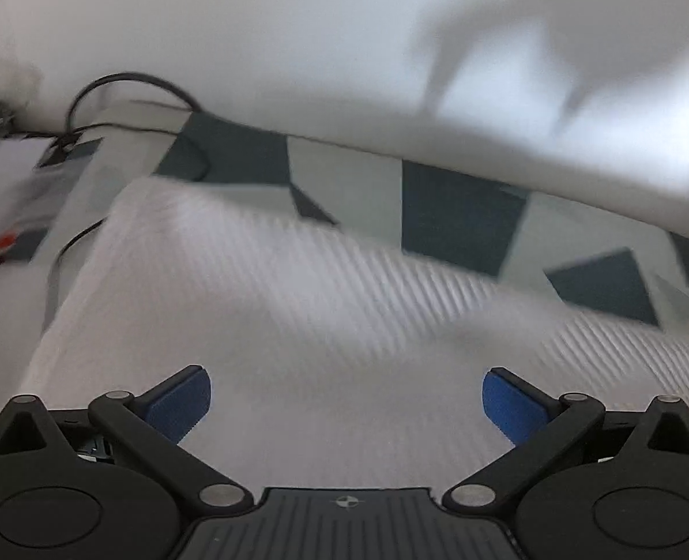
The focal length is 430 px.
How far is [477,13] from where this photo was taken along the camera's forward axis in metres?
0.257

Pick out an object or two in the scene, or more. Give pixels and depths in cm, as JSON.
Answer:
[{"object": "white ribbed cloth", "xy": [322, 302], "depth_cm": 22.7}]

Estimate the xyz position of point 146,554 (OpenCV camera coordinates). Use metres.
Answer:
(-0.026, 0.037, 0.045)

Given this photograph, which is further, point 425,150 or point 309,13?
point 425,150

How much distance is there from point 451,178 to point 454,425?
19.0 centimetres

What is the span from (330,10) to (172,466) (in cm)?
30.8

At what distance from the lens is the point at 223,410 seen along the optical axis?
0.183 meters

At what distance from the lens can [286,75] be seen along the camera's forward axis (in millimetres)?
317

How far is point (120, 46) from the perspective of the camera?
0.979 ft

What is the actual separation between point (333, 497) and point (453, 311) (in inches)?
7.10

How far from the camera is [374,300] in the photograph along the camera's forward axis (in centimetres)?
23.0

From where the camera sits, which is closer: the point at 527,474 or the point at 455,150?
the point at 527,474

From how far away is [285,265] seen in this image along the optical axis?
0.240 metres

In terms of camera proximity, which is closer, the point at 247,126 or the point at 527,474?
the point at 527,474

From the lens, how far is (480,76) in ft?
0.967

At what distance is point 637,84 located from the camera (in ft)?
0.873

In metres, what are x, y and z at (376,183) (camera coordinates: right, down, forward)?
(0.022, -0.067, 0.295)

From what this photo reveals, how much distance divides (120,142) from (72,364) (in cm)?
19.6
